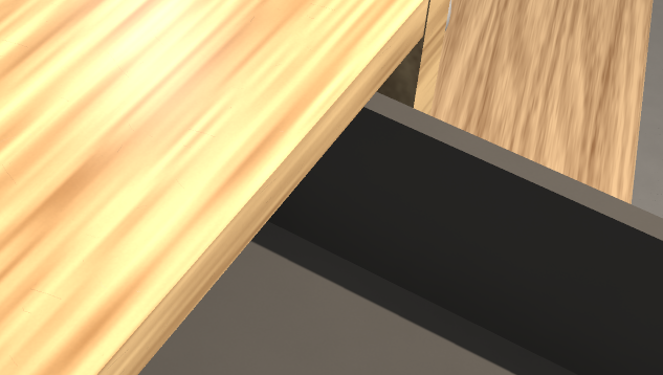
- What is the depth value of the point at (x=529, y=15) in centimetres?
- Approx. 108.3 cm
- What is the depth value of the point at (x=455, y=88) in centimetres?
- Approx. 101.0 cm
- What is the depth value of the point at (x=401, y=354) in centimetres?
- Approx. 38.8 cm
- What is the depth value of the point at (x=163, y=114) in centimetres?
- Approx. 29.9 cm
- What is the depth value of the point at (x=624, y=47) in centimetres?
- Approx. 106.0 cm
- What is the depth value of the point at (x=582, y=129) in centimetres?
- Approx. 98.6 cm
